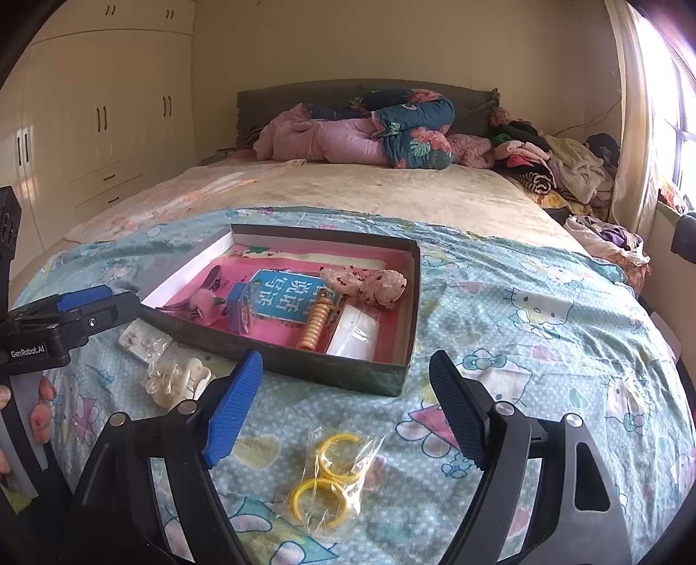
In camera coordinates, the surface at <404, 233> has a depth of 0.467 m.
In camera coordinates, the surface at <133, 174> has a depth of 1.685 m.
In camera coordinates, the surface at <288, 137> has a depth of 1.304 m.
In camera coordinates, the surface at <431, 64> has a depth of 1.512 m.
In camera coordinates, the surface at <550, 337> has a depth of 0.233 m.
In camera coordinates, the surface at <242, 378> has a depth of 0.092 m.
